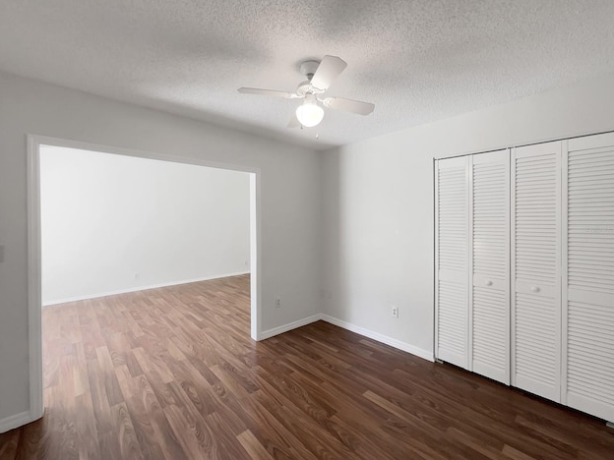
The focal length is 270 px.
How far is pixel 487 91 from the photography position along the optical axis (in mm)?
2088

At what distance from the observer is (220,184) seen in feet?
21.9

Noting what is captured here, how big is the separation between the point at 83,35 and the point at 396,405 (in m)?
3.18

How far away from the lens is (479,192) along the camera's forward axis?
2.44 m

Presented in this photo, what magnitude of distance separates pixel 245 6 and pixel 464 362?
126 inches

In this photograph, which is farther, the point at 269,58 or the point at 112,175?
the point at 112,175

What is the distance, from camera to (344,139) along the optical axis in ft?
10.9

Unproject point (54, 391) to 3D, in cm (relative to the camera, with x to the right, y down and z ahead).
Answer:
(-212, 136, 225)

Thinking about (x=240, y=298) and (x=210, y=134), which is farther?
(x=240, y=298)

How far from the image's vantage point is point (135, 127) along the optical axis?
2346mm

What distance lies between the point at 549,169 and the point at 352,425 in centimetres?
245

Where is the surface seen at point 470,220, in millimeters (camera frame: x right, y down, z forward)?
(1537, -88, 2492)

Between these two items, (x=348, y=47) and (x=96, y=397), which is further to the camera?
(x=96, y=397)

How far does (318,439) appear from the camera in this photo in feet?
5.84

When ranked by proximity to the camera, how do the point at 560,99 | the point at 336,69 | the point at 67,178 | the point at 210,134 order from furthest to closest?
1. the point at 67,178
2. the point at 210,134
3. the point at 560,99
4. the point at 336,69

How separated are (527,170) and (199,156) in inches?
118

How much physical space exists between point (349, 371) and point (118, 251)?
16.5 ft

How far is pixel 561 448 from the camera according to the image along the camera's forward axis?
169cm

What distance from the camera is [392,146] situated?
3.08 meters

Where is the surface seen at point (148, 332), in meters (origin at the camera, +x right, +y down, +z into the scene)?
(-2.04, 1.32, 3.43)

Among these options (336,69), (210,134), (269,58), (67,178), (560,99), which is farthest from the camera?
(67,178)

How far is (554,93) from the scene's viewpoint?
204 centimetres

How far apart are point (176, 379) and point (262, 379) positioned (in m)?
0.78
